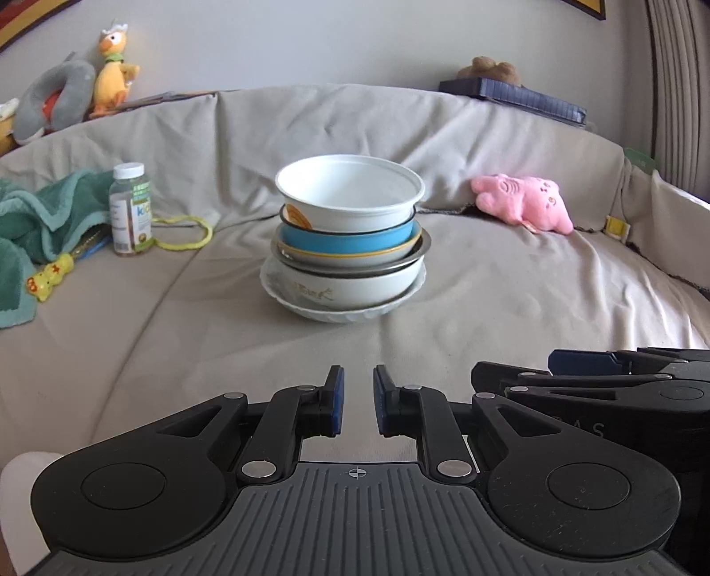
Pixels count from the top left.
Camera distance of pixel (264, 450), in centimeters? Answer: 6.7 centimeters.
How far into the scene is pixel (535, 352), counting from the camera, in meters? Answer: 0.314 meters.
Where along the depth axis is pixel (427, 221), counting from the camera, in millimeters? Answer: 622 millimeters.
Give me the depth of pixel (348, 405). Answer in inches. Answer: 10.2 inches.
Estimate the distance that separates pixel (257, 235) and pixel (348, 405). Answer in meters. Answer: 0.395 meters.
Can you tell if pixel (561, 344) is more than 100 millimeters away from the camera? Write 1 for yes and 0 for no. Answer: 1
